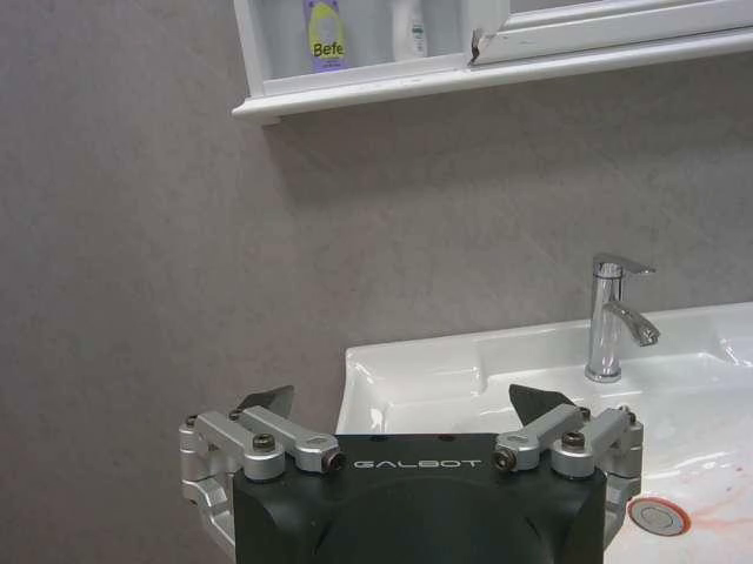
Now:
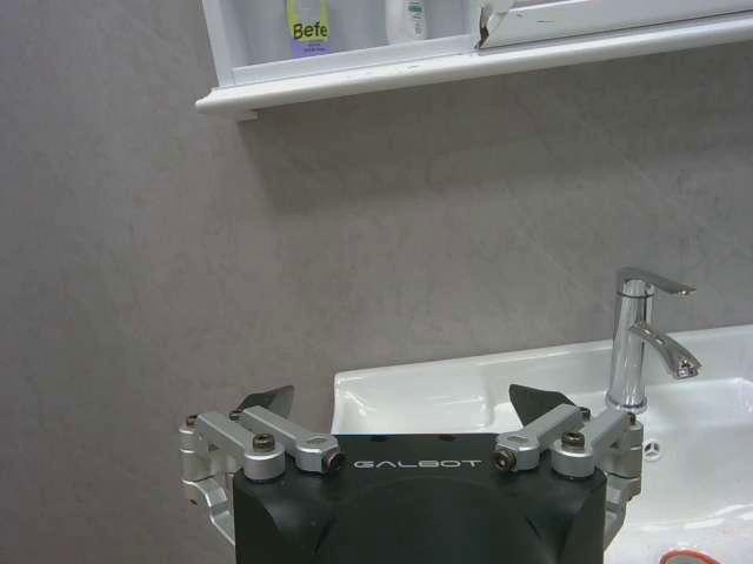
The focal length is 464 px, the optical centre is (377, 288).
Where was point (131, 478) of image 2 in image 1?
[162, 445]
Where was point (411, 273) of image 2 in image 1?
[414, 259]
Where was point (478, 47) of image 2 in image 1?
[470, 64]
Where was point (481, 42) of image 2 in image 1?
[473, 60]
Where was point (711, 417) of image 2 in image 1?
[675, 384]
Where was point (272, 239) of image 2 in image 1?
[291, 229]
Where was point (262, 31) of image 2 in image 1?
[285, 47]
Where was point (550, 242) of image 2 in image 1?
[536, 232]
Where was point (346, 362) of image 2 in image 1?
[356, 338]
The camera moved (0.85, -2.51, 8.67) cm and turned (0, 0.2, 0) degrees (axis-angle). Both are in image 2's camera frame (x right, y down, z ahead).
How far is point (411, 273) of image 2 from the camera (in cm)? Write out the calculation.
Match in image 1: (414, 259)
Lens distortion: small
With the camera's turn undone = (414, 259) rotated by (0, -0.2, 0) degrees = (412, 259)
Shift in y = 259 - 273 = -14 px
Pixels from centre = 259 - 288 = -29 px
Depth = (focal length * move down - pixels from centre * move ahead) / shift = (464 * (-2.51) - (-29) * 8.67) / (-14) = (-1164.64 - (-251.43)) / (-14) = -913.21 / (-14) = 65.2 cm
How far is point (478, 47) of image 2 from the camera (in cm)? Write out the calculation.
Match in image 1: (470, 64)
Lens distortion: small
With the camera's turn undone = (470, 64) rotated by (0, -0.2, 0) degrees = (468, 64)
Shift in y = 64 - 47 = 17 px
Pixels from centre = 64 - 288 = -224 px
Depth = (focal length * move down - pixels from centre * move ahead) / shift = (464 * (-2.51) - (-224) * 8.67) / 17 = (-1164.64 - (-1942.08)) / 17 = 777.44 / 17 = 45.7 cm
